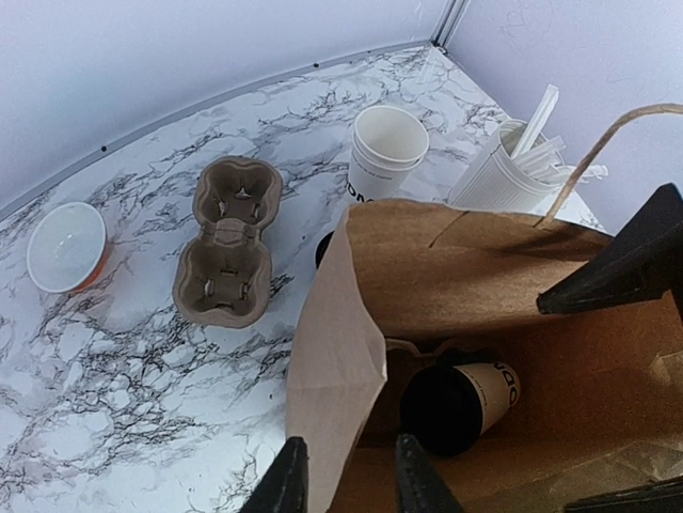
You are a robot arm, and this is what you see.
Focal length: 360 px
The straight-line distance between the carrier at (x=227, y=241) and the surface at (x=337, y=154) is 227mm.
Between the surface at (x=565, y=412) and the surface at (x=549, y=167), the one that comes first in depth is the surface at (x=565, y=412).
From the camera's viewpoint, the farther of the surface at (x=421, y=454) and the small bowl at (x=67, y=247) is the small bowl at (x=67, y=247).
Of the surface at (x=372, y=415) and the surface at (x=180, y=39), the more distant from the viewpoint is the surface at (x=180, y=39).
Of the surface at (x=429, y=271) and the carrier at (x=227, y=241), the one farther from the camera is the carrier at (x=227, y=241).
The camera is separated from the surface at (x=337, y=154) by 522mm.
A straight line from the surface at (x=372, y=415) to the surface at (x=429, y=271) would be 213mm long.
